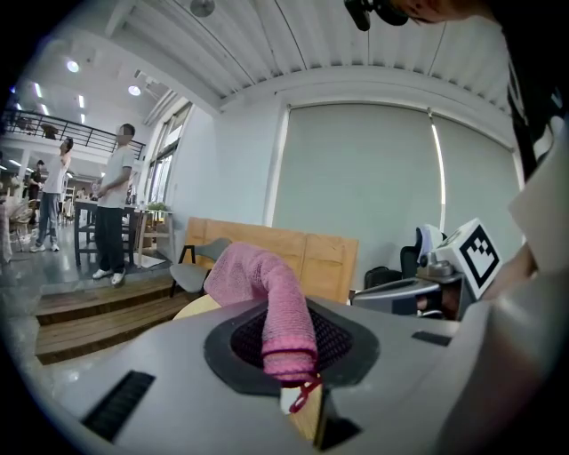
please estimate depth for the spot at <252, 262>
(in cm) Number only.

12.0

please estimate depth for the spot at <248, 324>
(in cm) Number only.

6.3

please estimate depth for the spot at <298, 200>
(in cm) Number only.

135.8

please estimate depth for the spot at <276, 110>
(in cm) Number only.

132.3

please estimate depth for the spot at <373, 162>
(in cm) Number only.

109.1

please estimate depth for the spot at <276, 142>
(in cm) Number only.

135.7

